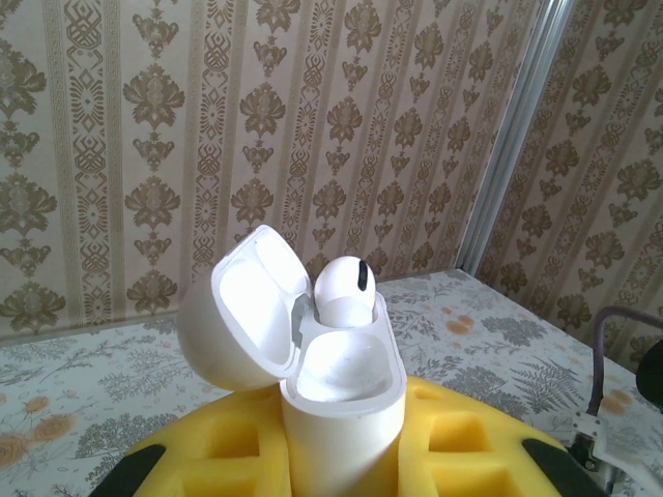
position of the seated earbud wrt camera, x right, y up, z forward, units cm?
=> 0.2, -0.9, 8.5
